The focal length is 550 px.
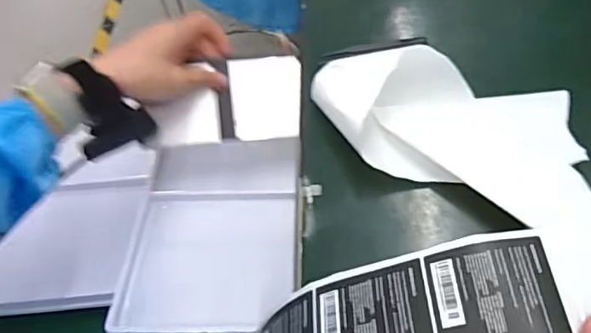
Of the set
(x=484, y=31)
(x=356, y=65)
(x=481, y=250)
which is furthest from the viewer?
(x=484, y=31)

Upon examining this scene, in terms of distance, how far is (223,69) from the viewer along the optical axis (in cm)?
59.9

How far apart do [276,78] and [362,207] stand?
219 millimetres

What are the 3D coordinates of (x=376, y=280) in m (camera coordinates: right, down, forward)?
(0.055, 0.076, 0.360)

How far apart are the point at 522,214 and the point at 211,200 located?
1.151 feet

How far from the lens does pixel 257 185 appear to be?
0.618 meters

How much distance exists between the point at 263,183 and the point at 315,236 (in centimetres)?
20.6

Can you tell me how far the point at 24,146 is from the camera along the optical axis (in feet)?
1.538

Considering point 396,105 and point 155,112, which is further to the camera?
point 155,112

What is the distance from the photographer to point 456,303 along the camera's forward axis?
329mm

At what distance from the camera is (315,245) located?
1.369ft

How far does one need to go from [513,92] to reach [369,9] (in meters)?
0.212

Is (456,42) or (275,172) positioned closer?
(456,42)

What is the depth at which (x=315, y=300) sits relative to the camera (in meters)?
0.379

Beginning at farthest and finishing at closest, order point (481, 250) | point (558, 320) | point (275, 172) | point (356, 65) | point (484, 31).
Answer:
1. point (275, 172)
2. point (484, 31)
3. point (356, 65)
4. point (481, 250)
5. point (558, 320)

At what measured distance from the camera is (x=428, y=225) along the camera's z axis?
1.347 ft

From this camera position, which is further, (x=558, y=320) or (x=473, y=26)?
(x=473, y=26)

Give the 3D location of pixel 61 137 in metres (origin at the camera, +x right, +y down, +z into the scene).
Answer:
(-0.201, -0.024, 0.516)

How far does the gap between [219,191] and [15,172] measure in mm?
205

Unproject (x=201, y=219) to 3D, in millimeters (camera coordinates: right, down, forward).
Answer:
(-99, 59, 618)

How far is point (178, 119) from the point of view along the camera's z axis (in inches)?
23.14

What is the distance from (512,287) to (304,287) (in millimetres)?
145

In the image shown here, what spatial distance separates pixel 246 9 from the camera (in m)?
1.184
